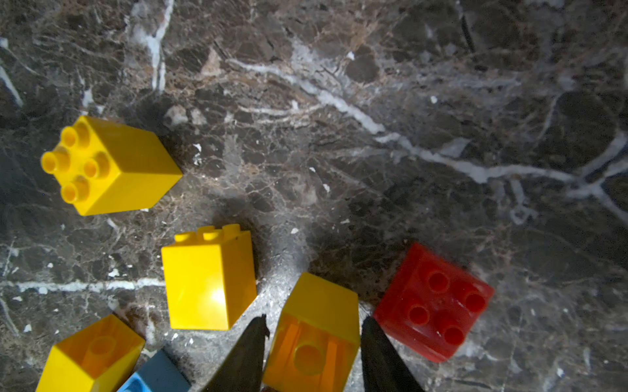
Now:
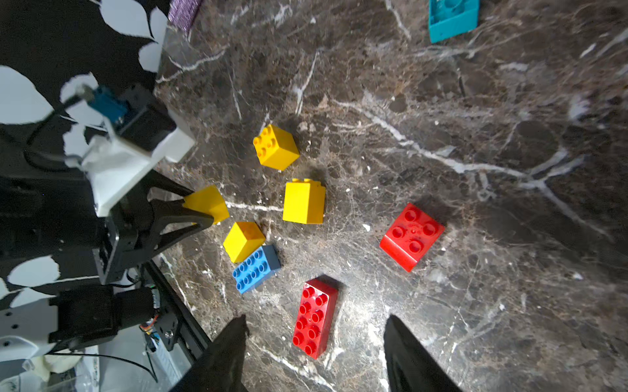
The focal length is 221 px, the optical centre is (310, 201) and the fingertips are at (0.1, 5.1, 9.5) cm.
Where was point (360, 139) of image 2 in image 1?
[301, 136]
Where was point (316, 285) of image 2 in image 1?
out of view
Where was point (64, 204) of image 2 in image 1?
out of view
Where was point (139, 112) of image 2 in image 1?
out of view
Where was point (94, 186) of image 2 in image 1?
out of view
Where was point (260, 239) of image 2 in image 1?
[131, 353]
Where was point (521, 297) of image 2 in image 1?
[583, 354]
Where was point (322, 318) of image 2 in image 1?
out of view
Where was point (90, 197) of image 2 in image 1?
out of view
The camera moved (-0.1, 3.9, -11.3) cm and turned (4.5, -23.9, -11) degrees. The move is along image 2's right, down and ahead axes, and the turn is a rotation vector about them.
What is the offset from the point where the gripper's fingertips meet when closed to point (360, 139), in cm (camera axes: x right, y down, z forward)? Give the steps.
Same point in image 1: (301, 136)
Lens distortion: small
Corrected for the turn = (301, 136) rotated by (-4.5, 23.9, 11) degrees = (408, 159)
Disparity in x = 408 − 360 = 48 px
Pixels from centre = 408 − 310 = 98 px
Depth = (focal length × move right − pixels from centre × move ahead) / disparity = (221 × (-0.1) − 98 × (-11.3)) / 48 = (-22.1 − (-1107.4)) / 48 = 1085.3 / 48 = 22.6 cm
Right of the camera ≈ 5.1 cm
Down from the camera ≈ -5.9 cm
Offset = (right, down, depth) − fingertips = (5.1, -5.9, 22.6) − (0.1, 5.1, 9.5) = (5.0, -11.0, 13.1) cm
Between the fingers? no
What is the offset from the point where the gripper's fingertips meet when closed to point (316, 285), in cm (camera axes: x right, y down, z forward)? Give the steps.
Same point in image 1: out of view, so can't triangulate
Estimated depth ≈ 23.1 cm
Right of the camera ≈ 0.6 cm
Down from the camera ≈ 8.2 cm
Offset = (right, down, depth) − fingertips = (0.6, 8.2, 23.1) − (0.1, 5.1, 9.5) = (0.5, 3.1, 13.6) cm
Between the fingers? no
